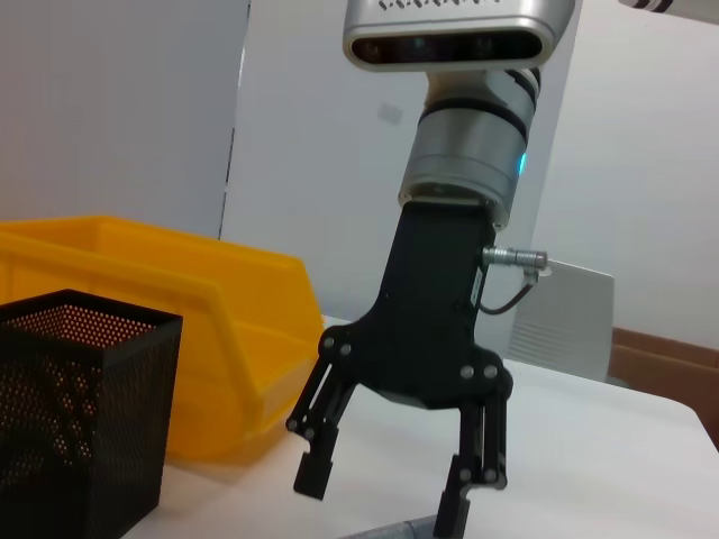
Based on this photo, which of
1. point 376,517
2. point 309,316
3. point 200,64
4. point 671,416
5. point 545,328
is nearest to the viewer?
point 376,517

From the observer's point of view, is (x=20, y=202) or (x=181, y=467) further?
(x=20, y=202)

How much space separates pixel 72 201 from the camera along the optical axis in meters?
0.626

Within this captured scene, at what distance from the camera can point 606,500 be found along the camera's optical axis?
0.487 meters

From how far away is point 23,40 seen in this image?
53.3cm

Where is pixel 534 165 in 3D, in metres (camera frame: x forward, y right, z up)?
(0.840, 0.222, 0.131)

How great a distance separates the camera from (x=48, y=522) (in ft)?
1.046

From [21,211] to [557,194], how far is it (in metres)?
2.294

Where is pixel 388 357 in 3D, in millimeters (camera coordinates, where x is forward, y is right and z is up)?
(315, 17, -39)

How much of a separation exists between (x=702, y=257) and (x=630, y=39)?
2.773ft

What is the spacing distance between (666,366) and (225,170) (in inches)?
77.64

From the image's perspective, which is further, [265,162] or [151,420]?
[265,162]

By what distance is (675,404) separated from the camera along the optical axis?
0.735 meters

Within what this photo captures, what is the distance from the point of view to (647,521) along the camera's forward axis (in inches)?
18.31

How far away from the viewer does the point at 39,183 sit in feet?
1.912

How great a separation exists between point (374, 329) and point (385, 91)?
0.587 m

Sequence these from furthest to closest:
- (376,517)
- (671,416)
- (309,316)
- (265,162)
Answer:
(265,162) > (671,416) > (309,316) > (376,517)

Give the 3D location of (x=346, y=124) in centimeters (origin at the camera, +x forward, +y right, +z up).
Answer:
(86.9, -0.7, 18.9)

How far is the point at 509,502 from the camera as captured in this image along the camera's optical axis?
459mm

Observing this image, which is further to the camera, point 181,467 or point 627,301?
point 627,301

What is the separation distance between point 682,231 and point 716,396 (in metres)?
0.616

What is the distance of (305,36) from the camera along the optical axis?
858 millimetres
